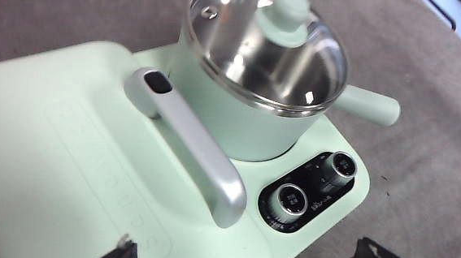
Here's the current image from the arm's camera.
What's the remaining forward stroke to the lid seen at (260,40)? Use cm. About 22.2 cm
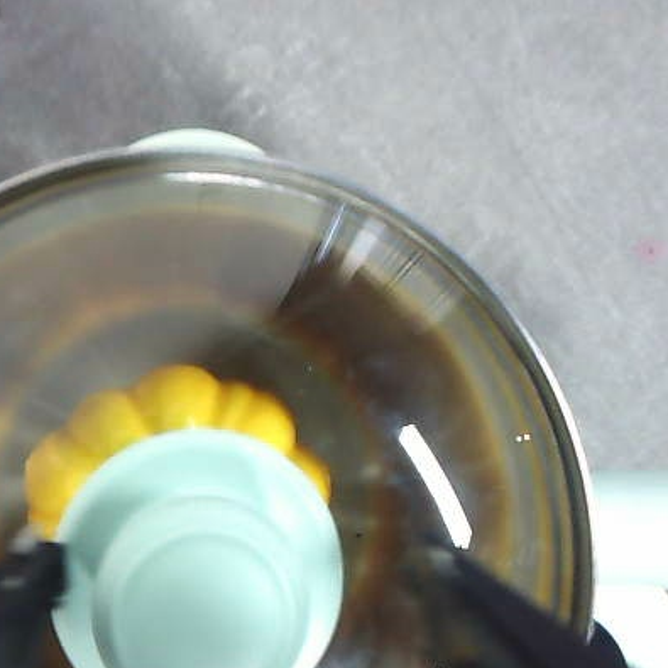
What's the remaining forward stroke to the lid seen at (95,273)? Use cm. About 5.5 cm
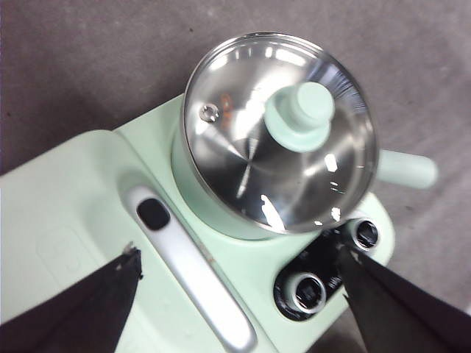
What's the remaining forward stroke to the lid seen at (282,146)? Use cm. About 11.8 cm
